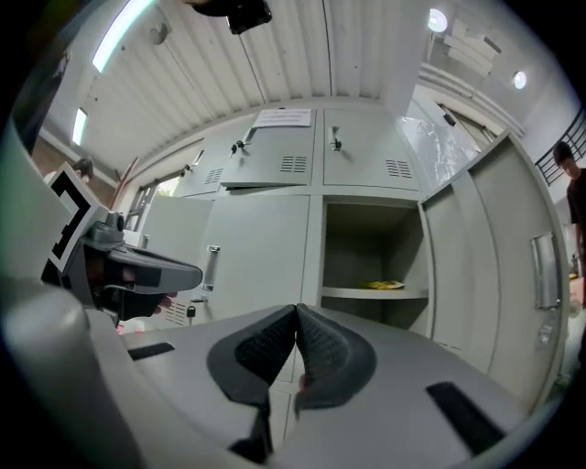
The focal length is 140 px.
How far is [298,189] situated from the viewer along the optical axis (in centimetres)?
34.1

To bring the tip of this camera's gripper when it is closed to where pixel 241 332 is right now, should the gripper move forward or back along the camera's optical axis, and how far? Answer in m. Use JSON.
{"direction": "back", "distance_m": 0.045}

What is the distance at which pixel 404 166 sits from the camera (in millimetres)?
313

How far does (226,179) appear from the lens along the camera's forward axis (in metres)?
0.36

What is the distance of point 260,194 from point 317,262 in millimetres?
229

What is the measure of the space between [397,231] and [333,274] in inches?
12.83

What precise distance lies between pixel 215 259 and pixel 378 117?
0.74m

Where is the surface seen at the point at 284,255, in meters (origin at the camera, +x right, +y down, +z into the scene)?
(-0.028, 0.041, 0.293)

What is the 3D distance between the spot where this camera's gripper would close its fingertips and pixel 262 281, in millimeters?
193

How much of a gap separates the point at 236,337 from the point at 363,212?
39.6 cm

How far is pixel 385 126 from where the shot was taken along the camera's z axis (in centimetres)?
37.6

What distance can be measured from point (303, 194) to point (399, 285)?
42.8cm

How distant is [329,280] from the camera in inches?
23.97

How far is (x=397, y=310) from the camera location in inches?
15.17

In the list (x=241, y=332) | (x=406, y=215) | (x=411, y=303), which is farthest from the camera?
(x=406, y=215)

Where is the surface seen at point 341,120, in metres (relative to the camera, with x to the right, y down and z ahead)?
(0.165, -0.429, 0.415)

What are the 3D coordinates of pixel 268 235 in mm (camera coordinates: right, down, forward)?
(-65, 0, 313)

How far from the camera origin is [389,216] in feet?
1.25

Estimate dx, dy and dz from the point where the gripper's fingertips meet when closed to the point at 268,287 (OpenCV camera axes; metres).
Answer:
(-0.052, 0.053, 0.170)

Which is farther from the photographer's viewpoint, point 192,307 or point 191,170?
point 191,170

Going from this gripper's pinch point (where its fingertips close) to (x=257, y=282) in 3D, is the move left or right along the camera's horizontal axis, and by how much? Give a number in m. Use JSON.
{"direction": "left", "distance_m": 0.078}

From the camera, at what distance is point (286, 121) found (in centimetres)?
43.8

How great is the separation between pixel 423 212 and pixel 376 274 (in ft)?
1.32

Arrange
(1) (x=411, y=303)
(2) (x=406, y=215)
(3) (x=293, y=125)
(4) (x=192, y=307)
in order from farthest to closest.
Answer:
(3) (x=293, y=125)
(2) (x=406, y=215)
(1) (x=411, y=303)
(4) (x=192, y=307)

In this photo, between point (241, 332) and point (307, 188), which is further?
point (307, 188)

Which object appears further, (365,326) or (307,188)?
(307,188)

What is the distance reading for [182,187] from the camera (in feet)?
1.52
